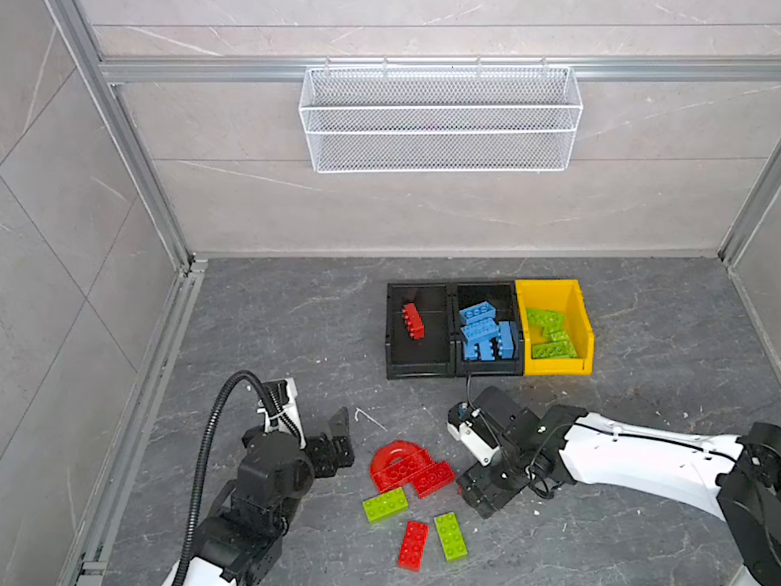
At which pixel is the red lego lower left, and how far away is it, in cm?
(414, 543), 83.7 cm
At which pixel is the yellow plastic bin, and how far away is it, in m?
(557, 326), 1.106 m
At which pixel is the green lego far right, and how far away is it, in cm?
(547, 322), 109.4 cm
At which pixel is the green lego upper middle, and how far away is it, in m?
(556, 345), 1.055 m
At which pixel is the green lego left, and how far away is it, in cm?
(388, 504), 87.4 cm
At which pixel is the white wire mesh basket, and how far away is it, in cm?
(344, 129), 95.6 cm
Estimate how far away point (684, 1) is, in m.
0.875
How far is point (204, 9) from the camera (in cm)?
87.6
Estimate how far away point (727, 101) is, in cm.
100.3
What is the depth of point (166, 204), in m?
1.149
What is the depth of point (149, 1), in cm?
86.8
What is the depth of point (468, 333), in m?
1.036
